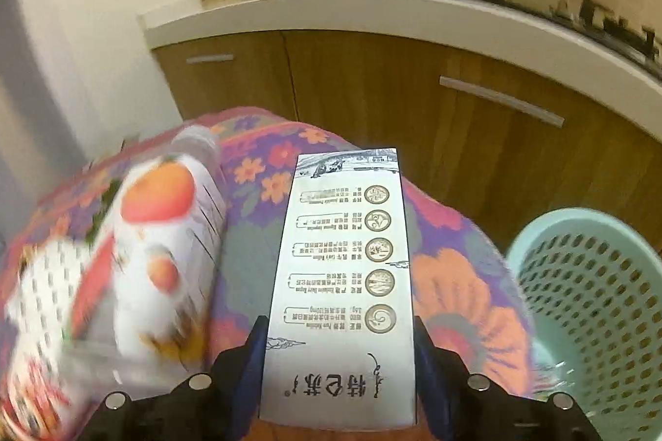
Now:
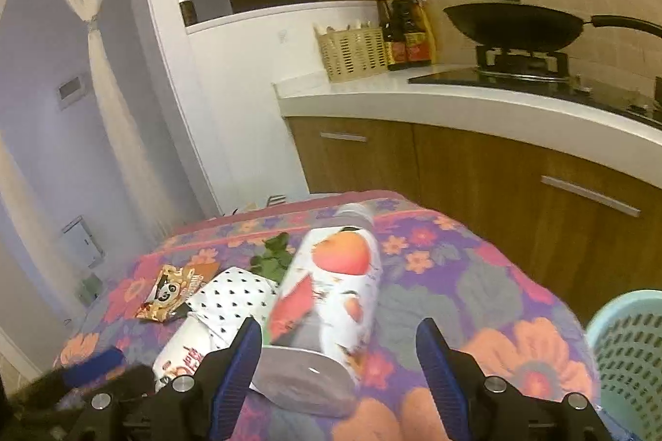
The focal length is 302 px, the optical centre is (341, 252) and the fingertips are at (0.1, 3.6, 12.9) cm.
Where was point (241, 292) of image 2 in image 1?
[60, 270]
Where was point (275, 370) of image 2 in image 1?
[76, 378]
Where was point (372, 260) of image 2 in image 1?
[200, 197]
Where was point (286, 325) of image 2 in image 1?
[83, 310]
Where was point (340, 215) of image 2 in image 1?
[173, 145]
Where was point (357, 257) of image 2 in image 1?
[176, 197]
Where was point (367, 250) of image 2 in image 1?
[192, 184]
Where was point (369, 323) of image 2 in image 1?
[198, 285]
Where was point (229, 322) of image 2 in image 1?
[48, 314]
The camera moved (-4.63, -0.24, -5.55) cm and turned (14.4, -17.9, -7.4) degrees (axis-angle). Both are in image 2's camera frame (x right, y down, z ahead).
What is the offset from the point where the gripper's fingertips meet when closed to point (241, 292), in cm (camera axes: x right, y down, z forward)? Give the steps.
In image 1: (60, 270)
Lens distortion: too large to triangulate
Estimated depth ≈ 20.3 cm
Right of the camera ≈ -7.0 cm
Down from the camera ≈ 2.8 cm
From the fingertips = (right, down, depth) - fingertips = (-7.0, 2.8, 20.3) - (0.1, 3.6, 12.9) = (-7.1, -0.8, 7.4) cm
Between the fingers? no
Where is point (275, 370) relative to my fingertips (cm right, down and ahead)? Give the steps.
In image 1: (76, 378)
Lens distortion: too large to triangulate
Estimated depth ≈ 16.1 cm
Right of the camera ≈ -3.8 cm
Down from the camera ≈ 6.8 cm
From the fingertips = (right, down, depth) - fingertips = (-3.8, 6.8, 16.1) - (0.1, 3.6, 12.9) = (-3.9, 3.2, 3.2) cm
Between the fingers? no
